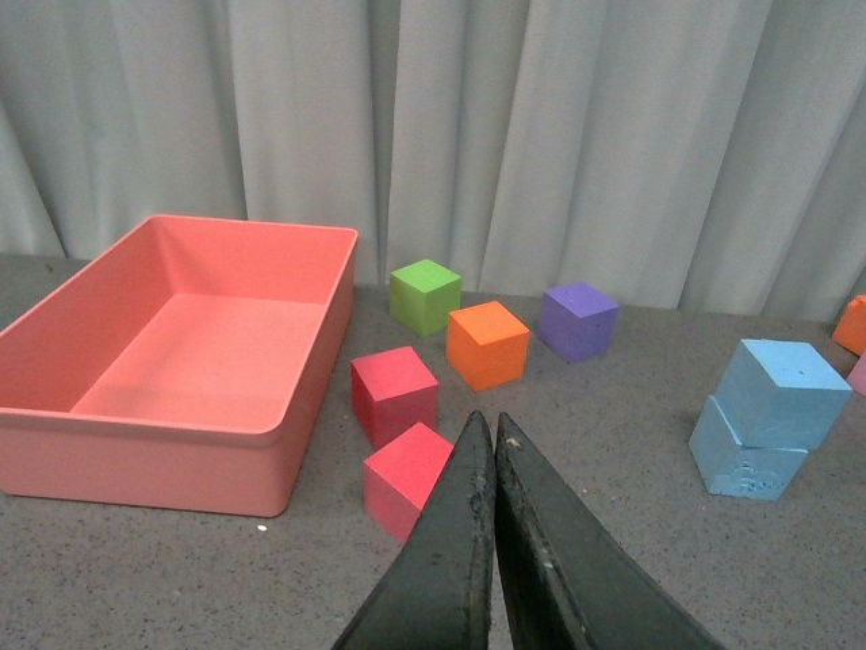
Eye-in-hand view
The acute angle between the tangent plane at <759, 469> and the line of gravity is 2 degrees.
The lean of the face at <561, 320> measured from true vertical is 1 degree.
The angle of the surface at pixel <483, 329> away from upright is 88 degrees.
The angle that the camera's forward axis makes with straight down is 57 degrees.
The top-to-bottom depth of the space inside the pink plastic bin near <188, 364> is 9.9cm.
